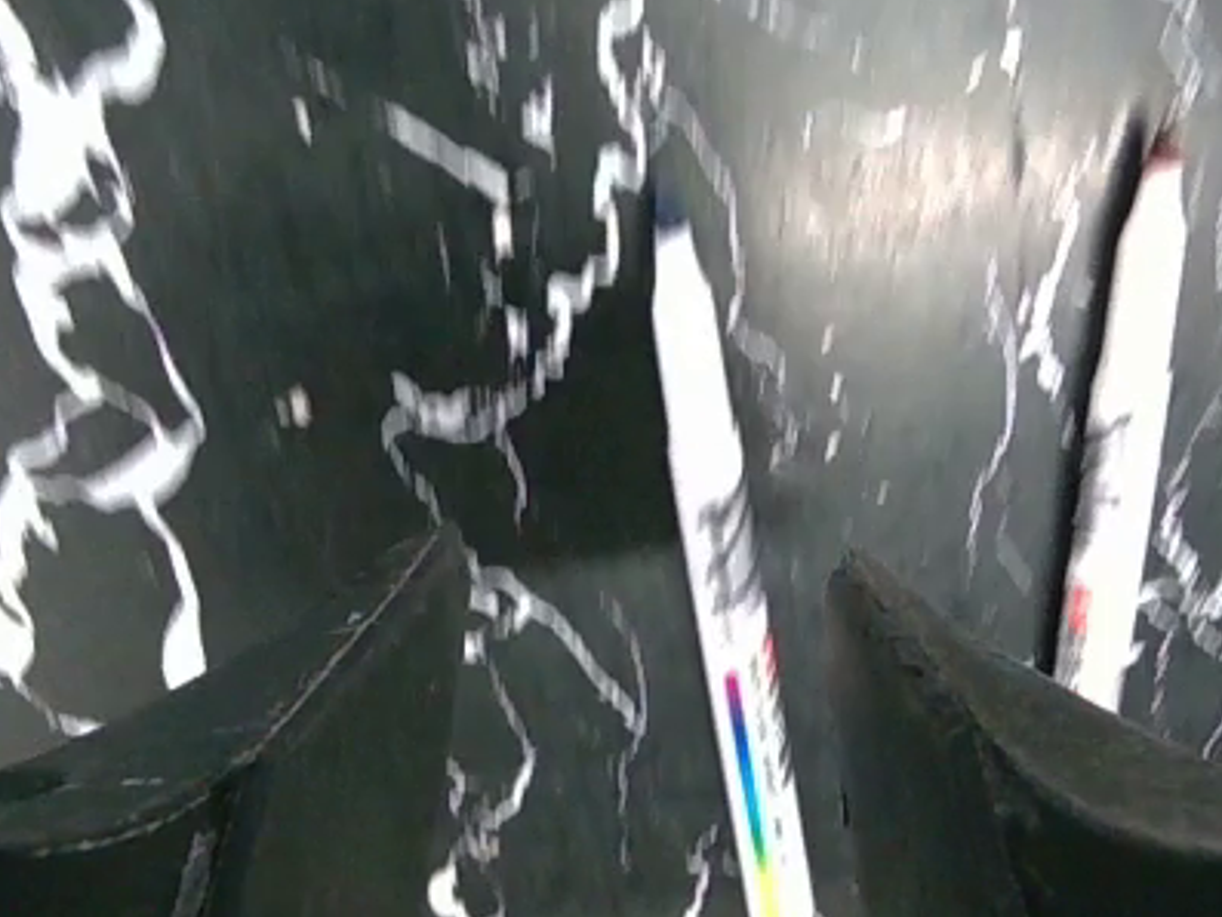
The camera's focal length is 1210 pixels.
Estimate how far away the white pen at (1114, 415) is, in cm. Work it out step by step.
Real size ≈ 1.0 cm
Opposite edges: (1087, 412), (1164, 423)
Size in pixels = √((1164 - 1087)² + (423 - 412)²) = 78 px
Depth = focal length · real size / size in pixels = 1210 · 1.0 / 78 = 15.5 cm
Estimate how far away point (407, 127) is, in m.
0.152
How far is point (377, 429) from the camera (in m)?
0.168
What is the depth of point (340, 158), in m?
0.153
